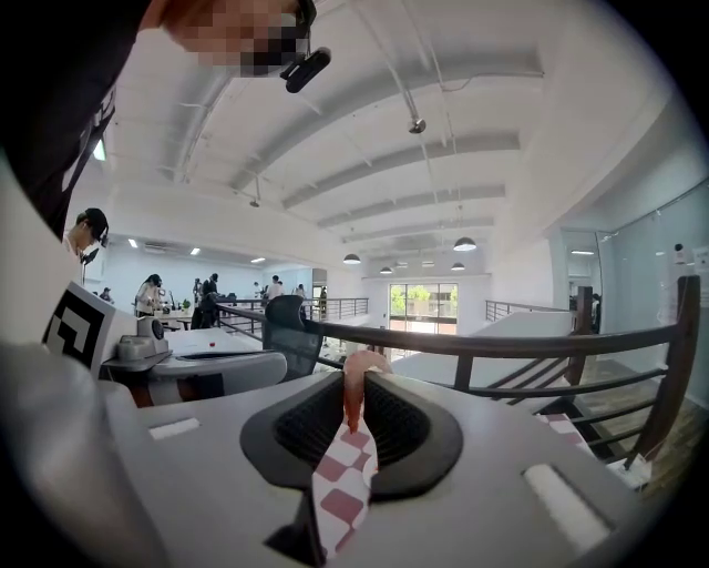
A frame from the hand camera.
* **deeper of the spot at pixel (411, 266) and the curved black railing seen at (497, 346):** The spot at pixel (411, 266).
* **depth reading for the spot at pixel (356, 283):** 610 cm.
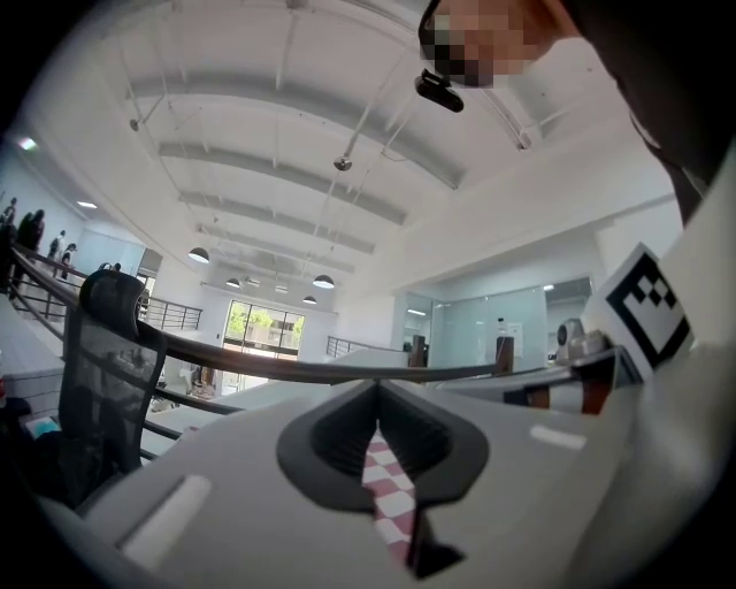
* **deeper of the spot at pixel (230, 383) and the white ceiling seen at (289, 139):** The spot at pixel (230, 383).
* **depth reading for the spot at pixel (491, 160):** 179 cm.
